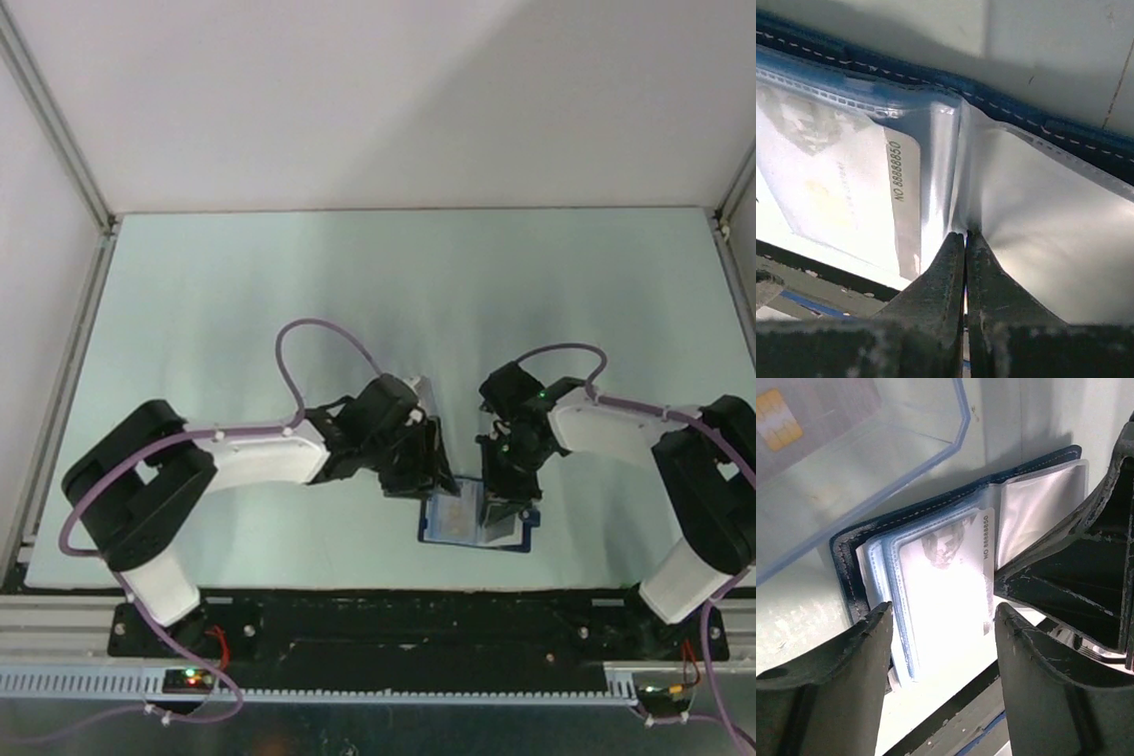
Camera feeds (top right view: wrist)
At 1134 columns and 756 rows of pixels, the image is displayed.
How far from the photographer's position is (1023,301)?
0.088m

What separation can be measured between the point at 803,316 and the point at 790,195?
0.714 feet

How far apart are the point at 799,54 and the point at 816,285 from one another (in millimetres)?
196

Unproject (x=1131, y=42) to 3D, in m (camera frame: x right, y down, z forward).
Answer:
(0.031, -0.025, 0.074)

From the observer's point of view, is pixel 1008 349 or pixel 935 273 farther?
pixel 935 273

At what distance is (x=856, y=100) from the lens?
0.330 ft

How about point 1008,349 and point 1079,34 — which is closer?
point 1008,349

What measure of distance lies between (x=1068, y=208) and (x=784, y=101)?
0.240 feet

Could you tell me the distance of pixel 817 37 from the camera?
101 mm

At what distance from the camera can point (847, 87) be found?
100 mm

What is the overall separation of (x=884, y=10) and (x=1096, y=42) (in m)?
0.041

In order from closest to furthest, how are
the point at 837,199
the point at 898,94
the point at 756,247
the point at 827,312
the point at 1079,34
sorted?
the point at 1079,34
the point at 898,94
the point at 837,199
the point at 756,247
the point at 827,312

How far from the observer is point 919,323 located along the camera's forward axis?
77 mm

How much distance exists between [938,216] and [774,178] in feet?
0.190

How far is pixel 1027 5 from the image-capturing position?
0.250ft

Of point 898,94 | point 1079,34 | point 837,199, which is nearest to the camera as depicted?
point 1079,34

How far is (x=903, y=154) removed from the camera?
111 millimetres

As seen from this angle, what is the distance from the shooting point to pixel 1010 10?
78 millimetres

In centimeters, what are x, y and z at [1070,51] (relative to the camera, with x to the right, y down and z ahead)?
(2.3, -2.5, 8.0)

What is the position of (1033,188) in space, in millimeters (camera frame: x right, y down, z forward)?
(21, 0, 106)

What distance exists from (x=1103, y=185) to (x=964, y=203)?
0.040m

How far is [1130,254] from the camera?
0.108 meters

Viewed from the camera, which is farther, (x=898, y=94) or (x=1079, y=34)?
(x=898, y=94)
